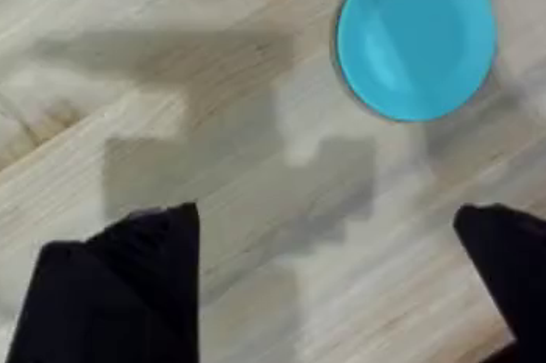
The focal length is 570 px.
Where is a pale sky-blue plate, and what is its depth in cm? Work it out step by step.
Location: (417, 17)
Opposite edges: (336, 37), (495, 37)
Size in pixels = 495 - 336 = 159 px
True size ≈ 11.5 cm
Distance = focal length × true size / size in pixels = 570 × 11.5 / 159 = 41.2 cm
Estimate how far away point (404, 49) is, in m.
0.398
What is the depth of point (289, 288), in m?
0.415
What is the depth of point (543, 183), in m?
0.427
